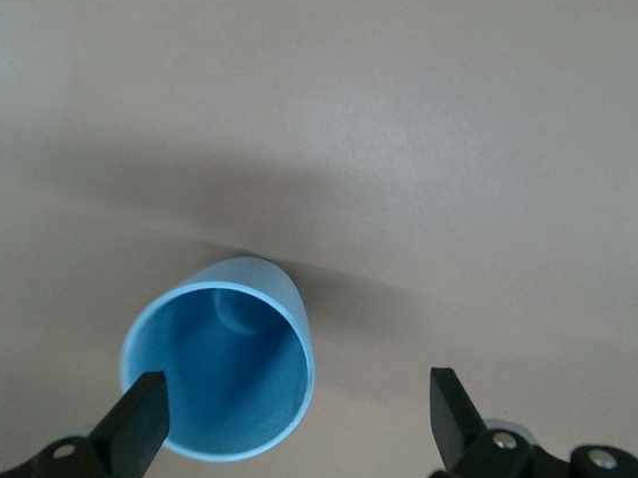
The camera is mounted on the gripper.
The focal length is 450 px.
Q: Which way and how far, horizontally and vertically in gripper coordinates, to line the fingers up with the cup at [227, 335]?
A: Left 51mm, then down 27mm.
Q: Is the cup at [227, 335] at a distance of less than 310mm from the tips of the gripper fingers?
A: Yes.
